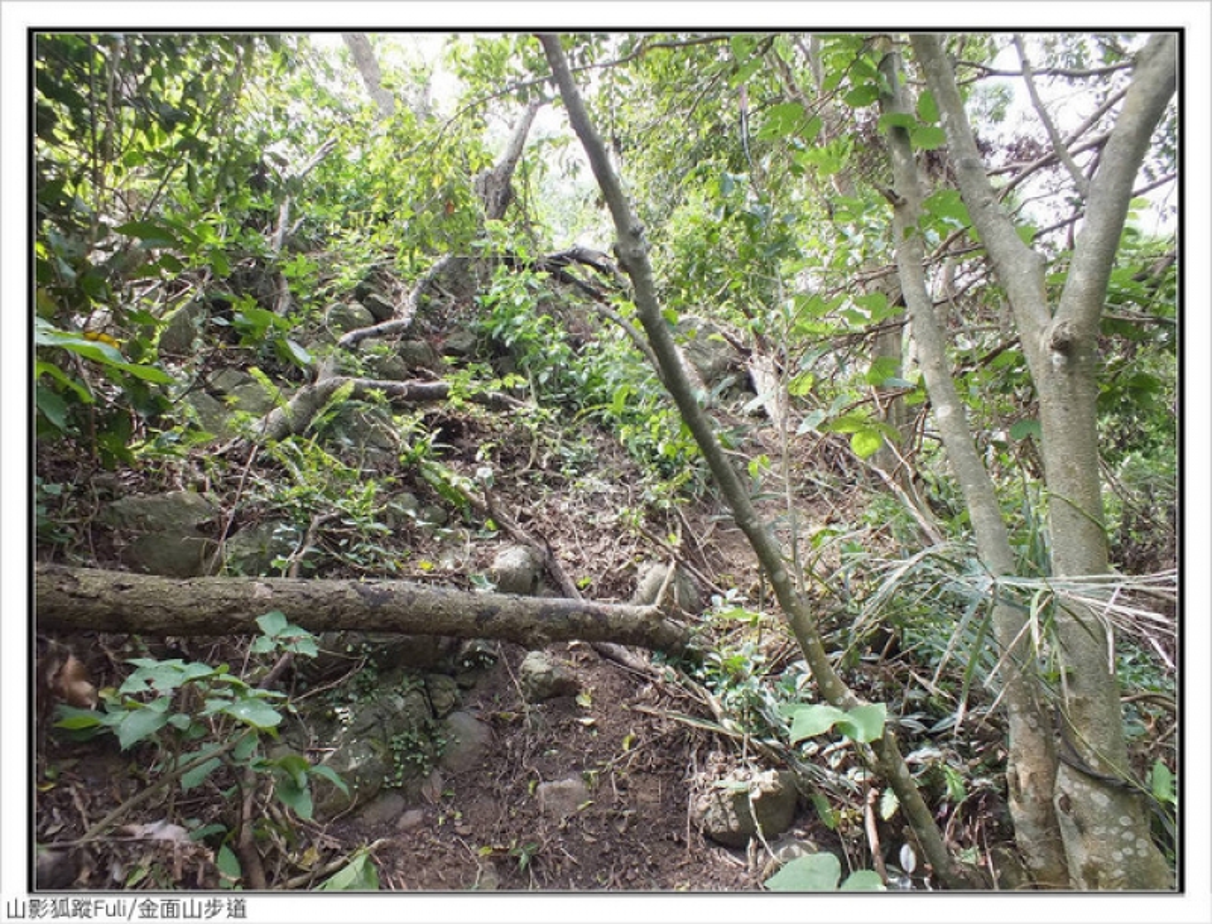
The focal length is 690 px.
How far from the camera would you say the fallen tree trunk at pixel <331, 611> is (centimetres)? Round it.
228 centimetres
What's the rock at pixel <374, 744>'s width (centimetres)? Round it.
43 centimetres
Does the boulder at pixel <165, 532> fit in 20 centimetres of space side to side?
no
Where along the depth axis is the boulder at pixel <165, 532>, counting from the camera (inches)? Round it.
103 inches
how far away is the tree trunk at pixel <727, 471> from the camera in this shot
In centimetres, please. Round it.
209 centimetres
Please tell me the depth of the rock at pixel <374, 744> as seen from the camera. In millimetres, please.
2454 millimetres
